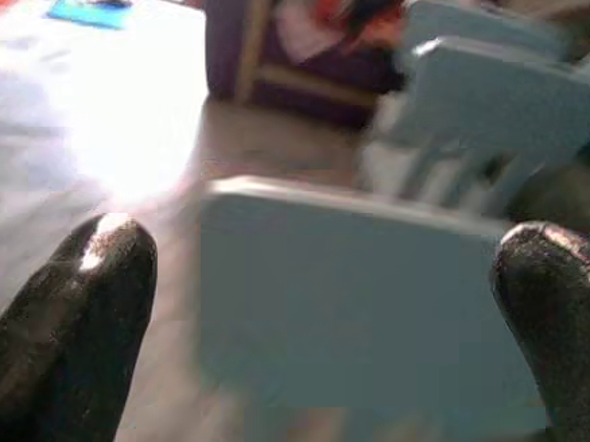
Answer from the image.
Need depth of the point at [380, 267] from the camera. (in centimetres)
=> Approx. 43.5 centimetres.
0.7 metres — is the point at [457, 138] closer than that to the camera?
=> No.
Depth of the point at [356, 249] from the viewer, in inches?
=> Approx. 16.8 inches.
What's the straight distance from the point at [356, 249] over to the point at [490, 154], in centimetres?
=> Approx. 72.4 centimetres.
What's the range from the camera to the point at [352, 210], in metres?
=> Approx. 0.417 metres.
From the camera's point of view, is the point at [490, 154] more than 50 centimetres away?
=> Yes.
